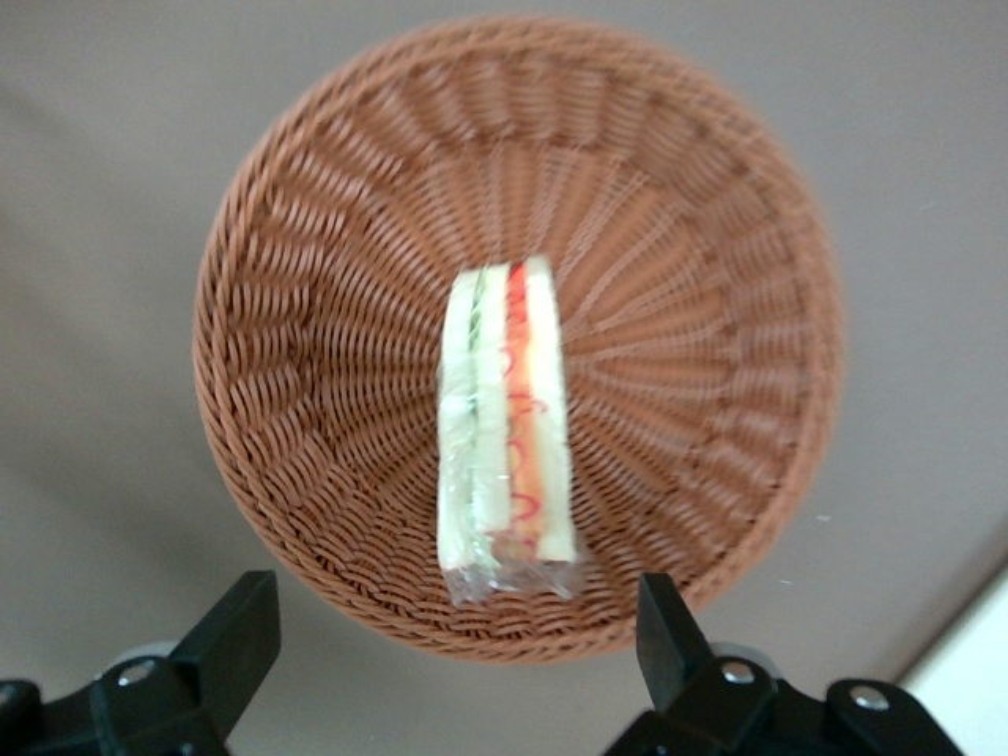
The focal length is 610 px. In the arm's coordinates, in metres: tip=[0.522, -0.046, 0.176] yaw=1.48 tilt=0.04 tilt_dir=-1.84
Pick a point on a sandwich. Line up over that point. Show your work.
Sandwich: at (504, 433)
Going straight down, the gripper lands at: (479, 510)
Gap right in the picture ≈ 0.008 m
Gap up in the picture ≈ 0.023 m
Picture right, in the arm's axes = (cos(yaw), sin(yaw)) = (cos(1.48), sin(1.48)) = (0.091, 0.996)
Picture up, in the arm's axes = (-sin(yaw), cos(yaw)) = (-0.996, 0.091)
Move = gap right × picture right + gap up × picture up = 0.008 × (0.091, 0.996) + 0.023 × (-0.996, 0.091) = (-0.022, 0.010) m
Target = tip + move = (0.522, -0.046) + (-0.022, 0.010) = (0.500, -0.036) m
Length of the move = √((-0.022)² + 0.010²) = 0.024 m
Lined up before moving (within 0.02 m)? 0.024 ≥ 0.02, so no
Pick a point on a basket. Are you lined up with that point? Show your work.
Basket: at (317, 237)
Going straight down, the gripper lands at: (479, 510)
Gap right in the picture ≈ -0.086 m
Gap up in the picture ≈ 0.103 m
Picture right, in the arm's axes = (cos(yaw), sin(yaw)) = (cos(1.48), sin(1.48)) = (0.091, 0.996)
Picture up, in the arm's axes = (-sin(yaw), cos(yaw)) = (-0.996, 0.091)
Move = gap right × picture right + gap up × picture up = -0.086 × (0.091, 0.996) + 0.103 × (-0.996, 0.091) = (-0.110, -0.076) m
Target = tip + move = (0.522, -0.046) + (-0.110, -0.076) = (0.412, -0.122) m
Length of the move = √((-0.110)² + (-0.076)²) = 0.134 m
Lined up (within 0.02 m)? 0.134 ≥ 0.02, so no
